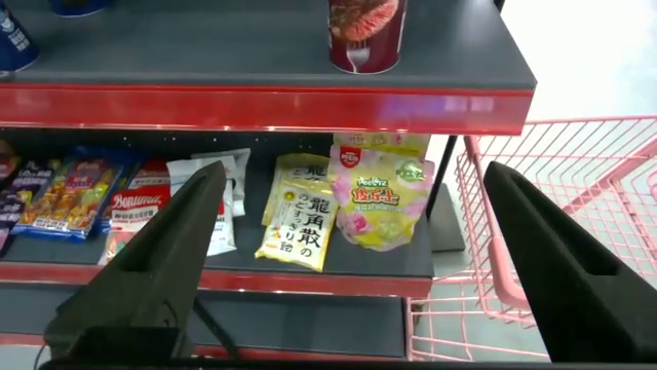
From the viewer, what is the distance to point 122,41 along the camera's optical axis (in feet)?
1.147

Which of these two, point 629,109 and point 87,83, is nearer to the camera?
point 87,83

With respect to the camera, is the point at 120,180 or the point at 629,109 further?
the point at 629,109

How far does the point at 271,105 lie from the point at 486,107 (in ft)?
0.617

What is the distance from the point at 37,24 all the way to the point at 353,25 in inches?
15.10

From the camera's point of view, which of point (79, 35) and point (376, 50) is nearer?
point (376, 50)

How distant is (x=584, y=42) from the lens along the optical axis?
2086mm

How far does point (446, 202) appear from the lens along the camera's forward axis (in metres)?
1.243

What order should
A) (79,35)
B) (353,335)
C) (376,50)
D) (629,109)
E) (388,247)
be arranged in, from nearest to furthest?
1. (376,50)
2. (79,35)
3. (388,247)
4. (353,335)
5. (629,109)

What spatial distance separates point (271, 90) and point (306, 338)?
2.694 feet

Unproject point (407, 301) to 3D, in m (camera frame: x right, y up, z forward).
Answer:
(0.234, -0.337, 0.966)

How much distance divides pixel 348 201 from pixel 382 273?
5.98 inches

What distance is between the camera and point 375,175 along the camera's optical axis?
551mm

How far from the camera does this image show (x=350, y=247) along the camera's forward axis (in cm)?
65.5

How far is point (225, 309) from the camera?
3.240 feet

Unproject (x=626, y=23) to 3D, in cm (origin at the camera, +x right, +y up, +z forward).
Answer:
(200.4, 107.7, 221.9)

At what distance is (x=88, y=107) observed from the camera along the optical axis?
12.26 inches

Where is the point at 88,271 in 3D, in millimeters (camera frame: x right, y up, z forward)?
(-464, -170, 655)

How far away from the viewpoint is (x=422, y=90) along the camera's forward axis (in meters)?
0.287

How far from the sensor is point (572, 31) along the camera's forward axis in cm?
215.8

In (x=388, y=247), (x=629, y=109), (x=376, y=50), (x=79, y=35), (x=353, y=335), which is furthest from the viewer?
(x=629, y=109)

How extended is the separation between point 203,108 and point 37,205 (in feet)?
2.125

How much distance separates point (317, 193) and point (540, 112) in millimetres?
1550
